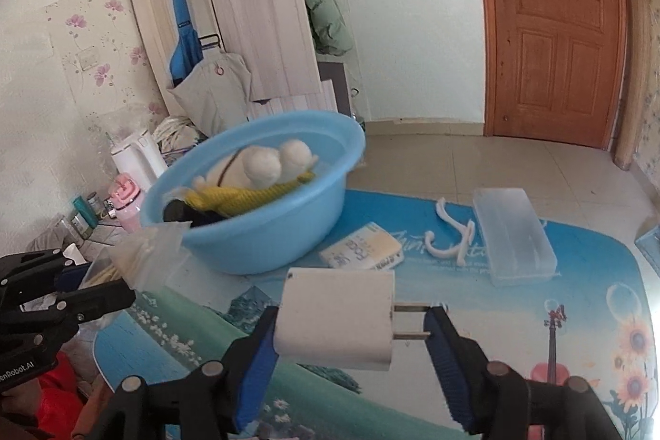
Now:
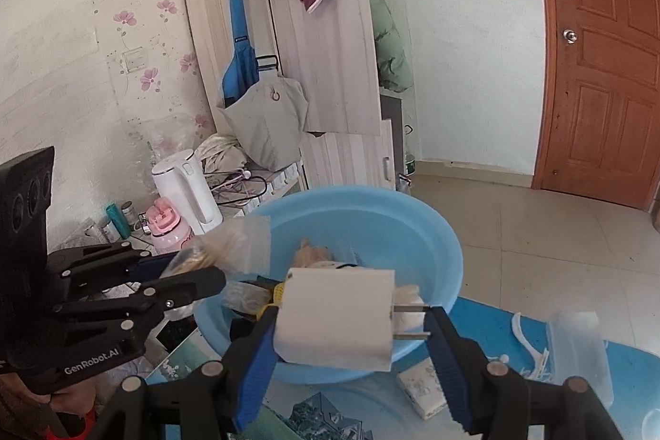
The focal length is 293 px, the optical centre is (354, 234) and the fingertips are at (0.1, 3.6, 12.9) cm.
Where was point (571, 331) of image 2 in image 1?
[496, 205]
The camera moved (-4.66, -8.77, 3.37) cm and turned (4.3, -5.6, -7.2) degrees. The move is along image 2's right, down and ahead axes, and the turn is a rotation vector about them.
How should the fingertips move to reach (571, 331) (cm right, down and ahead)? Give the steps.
In image 1: (496, 205)
Lens distortion: too large to triangulate
Estimated depth ≈ 22.0 cm
Right of the camera ≈ 21.5 cm
Down from the camera ≈ 9.6 cm
Offset = (right, down, depth) − fingertips = (21.5, 9.6, 22.0) − (0.1, 3.6, 12.9) = (21.4, 6.0, 9.1) cm
Would the fingertips close on that exact spot? no
